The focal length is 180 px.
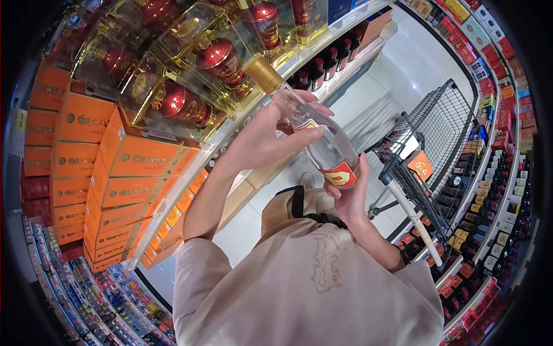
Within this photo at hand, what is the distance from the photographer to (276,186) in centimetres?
142.0

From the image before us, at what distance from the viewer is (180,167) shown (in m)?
0.499

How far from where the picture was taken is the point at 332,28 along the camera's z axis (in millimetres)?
425

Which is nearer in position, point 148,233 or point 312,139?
point 312,139

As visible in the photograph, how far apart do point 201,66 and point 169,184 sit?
1.253ft

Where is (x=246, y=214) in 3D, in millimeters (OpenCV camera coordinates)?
(-239, 349, 1487)

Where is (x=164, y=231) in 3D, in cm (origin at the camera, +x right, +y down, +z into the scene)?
(-56.4, 29.8, 74.7)

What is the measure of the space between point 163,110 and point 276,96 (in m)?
0.276

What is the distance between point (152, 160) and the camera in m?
0.367

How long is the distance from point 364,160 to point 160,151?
0.454 metres

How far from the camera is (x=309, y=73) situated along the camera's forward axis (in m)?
0.697

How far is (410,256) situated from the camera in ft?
3.129

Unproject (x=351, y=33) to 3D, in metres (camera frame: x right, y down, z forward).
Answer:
(0.384, -0.693, 0.610)

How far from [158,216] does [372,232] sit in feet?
2.160

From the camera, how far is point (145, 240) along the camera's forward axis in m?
0.584

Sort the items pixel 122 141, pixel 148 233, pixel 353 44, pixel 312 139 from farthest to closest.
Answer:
pixel 353 44, pixel 148 233, pixel 122 141, pixel 312 139

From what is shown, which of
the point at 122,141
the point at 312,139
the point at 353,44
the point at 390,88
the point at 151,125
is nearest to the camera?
the point at 312,139

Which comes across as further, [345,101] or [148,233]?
[345,101]

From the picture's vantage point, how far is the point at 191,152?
0.493m

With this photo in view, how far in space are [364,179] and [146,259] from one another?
1.164 metres

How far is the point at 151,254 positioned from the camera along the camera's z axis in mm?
782

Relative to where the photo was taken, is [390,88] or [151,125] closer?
[151,125]

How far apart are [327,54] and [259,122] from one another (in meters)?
0.679
